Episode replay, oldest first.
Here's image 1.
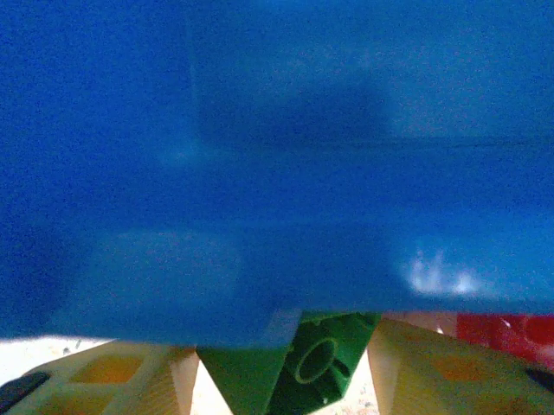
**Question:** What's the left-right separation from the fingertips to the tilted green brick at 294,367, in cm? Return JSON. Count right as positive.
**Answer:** {"right_cm": 0.2}

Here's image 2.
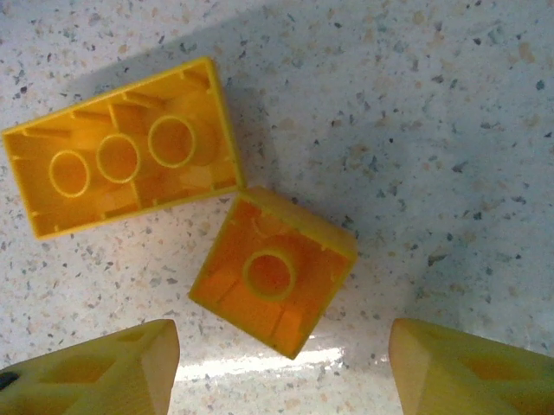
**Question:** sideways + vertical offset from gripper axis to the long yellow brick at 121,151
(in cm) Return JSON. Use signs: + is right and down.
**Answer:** {"right_cm": -4.4, "down_cm": -4.6}

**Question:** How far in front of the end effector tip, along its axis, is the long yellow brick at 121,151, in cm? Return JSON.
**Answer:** {"answer_cm": 2.1}

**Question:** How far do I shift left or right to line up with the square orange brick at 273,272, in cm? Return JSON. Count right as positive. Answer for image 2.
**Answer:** {"right_cm": -0.3}

